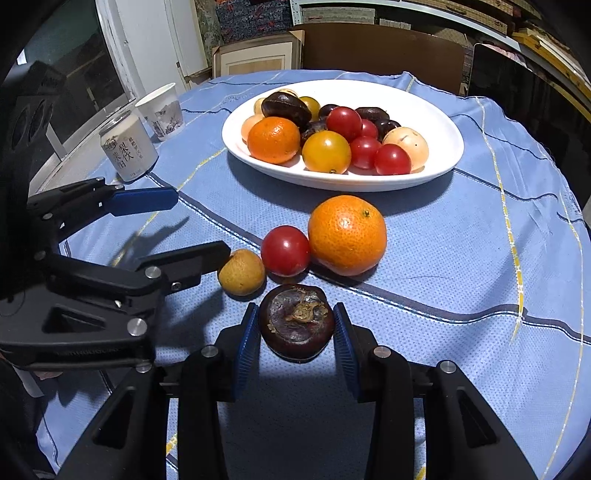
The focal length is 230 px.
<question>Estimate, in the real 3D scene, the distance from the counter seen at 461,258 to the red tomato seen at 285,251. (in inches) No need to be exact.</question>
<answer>approximately 5 inches</answer>
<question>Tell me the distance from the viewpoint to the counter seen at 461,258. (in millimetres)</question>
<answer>approximately 135 millimetres</answer>
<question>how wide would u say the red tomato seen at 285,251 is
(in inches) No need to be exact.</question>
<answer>approximately 1 inch</answer>
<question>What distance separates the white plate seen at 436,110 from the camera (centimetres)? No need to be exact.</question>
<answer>approximately 20 centimetres</answer>
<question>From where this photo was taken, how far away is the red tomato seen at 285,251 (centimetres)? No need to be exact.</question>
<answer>approximately 12 centimetres</answer>
